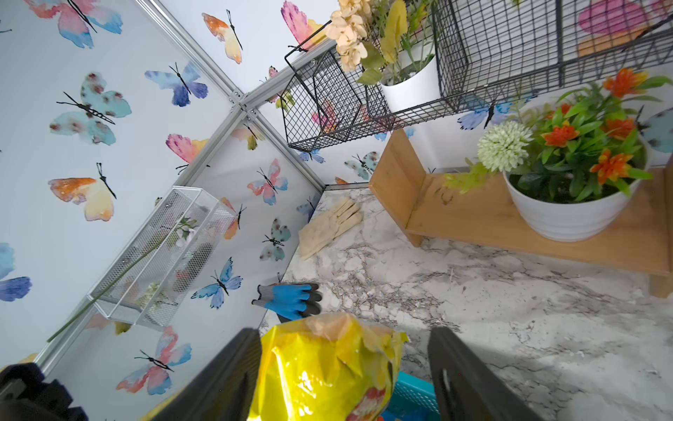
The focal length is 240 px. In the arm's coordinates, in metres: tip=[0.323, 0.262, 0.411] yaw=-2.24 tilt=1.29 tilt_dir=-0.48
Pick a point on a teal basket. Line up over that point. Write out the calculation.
Teal basket: pixel (403, 405)
Where the gripper would land: (392, 371)
Error right in the picture ≈ -0.131 m, ignoring height (the point only appears right of the landing spot because of the viewpoint)
Error up in the picture ≈ 0.028 m, ignoring height (the point only appears below the landing spot because of the viewpoint)
Picture right, in the arm's axes = (cos(yaw), sin(yaw)) = (cos(-2.24), sin(-2.24)) = (-0.620, -0.784)
Picture up, in the arm's axes = (-sin(yaw), cos(yaw)) = (0.784, -0.620)
Move = error right × picture right + error up × picture up = -0.131 × (-0.620, -0.784) + 0.028 × (0.784, -0.620) = (0.103, 0.085) m
New position = tip + move = (0.323, 0.262) + (0.103, 0.085) = (0.426, 0.347) m
Distance to move = √(0.103² + 0.085²) = 0.134 m
Already lined up (within 0.02 m)? 0.134 ≥ 0.02, so no
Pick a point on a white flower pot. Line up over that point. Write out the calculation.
White flower pot: pixel (417, 91)
Where the gripper would land: (392, 371)
Error right in the picture ≈ 0.075 m
Error up in the picture ≈ 0.305 m
Picture right, in the arm's axes = (cos(yaw), sin(yaw)) = (cos(-2.24), sin(-2.24)) = (-0.620, -0.784)
Picture up, in the arm's axes = (-sin(yaw), cos(yaw)) = (0.784, -0.620)
Move = error right × picture right + error up × picture up = 0.075 × (-0.620, -0.784) + 0.305 × (0.784, -0.620) = (0.193, -0.248) m
New position = tip + move = (0.323, 0.262) + (0.193, -0.248) = (0.516, 0.014) m
Distance to move = √(0.193² + (-0.248)²) = 0.314 m
Already lined up (within 0.02 m)? 0.314 ≥ 0.02, so no
